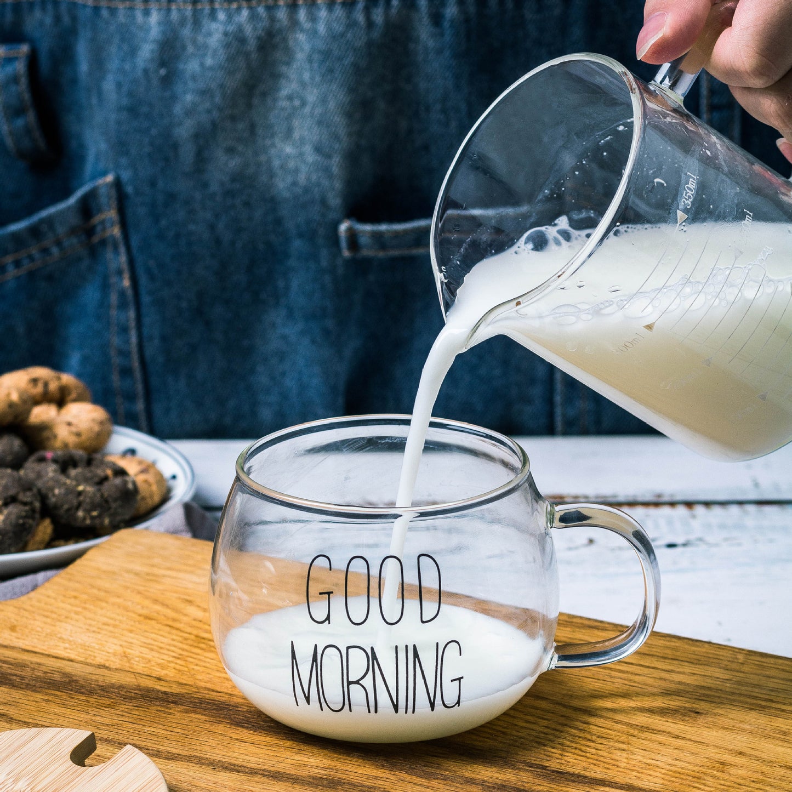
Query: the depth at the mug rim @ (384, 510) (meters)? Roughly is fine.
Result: 0.36
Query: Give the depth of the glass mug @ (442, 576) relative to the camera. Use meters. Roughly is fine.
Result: 0.37
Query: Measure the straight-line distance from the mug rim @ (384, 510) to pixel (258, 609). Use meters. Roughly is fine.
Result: 0.05
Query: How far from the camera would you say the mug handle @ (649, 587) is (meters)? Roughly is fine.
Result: 0.39
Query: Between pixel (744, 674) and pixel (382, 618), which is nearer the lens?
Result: pixel (382, 618)
